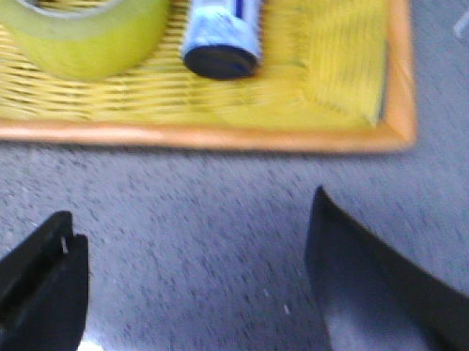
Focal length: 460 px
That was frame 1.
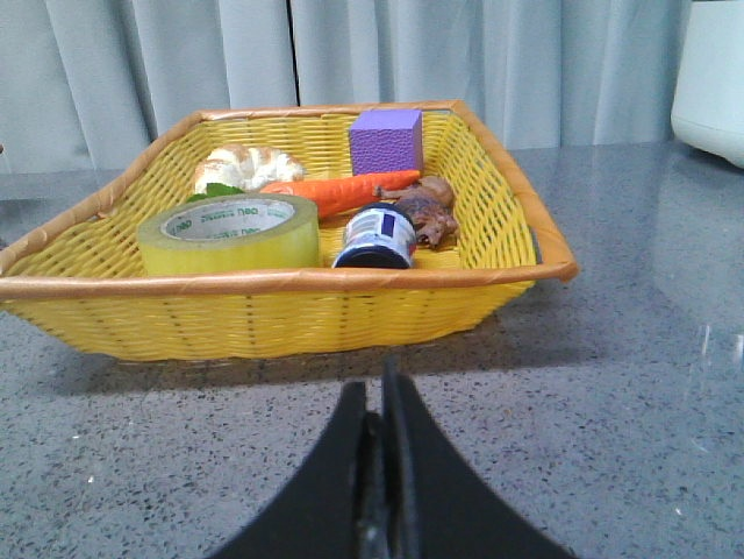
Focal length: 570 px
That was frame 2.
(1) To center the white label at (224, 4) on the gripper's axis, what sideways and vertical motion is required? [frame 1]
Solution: 1.8cm to the right, 3.7cm up.
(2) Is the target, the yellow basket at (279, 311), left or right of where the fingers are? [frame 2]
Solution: Left.
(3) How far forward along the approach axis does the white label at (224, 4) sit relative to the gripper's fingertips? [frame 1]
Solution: Roughly 17.3cm.
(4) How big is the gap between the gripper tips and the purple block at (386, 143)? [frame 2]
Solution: Roughly 41.8cm.
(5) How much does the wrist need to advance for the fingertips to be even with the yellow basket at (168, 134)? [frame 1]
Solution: Roughly 10.7cm.
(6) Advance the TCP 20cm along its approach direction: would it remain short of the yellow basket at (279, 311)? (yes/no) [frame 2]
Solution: No.
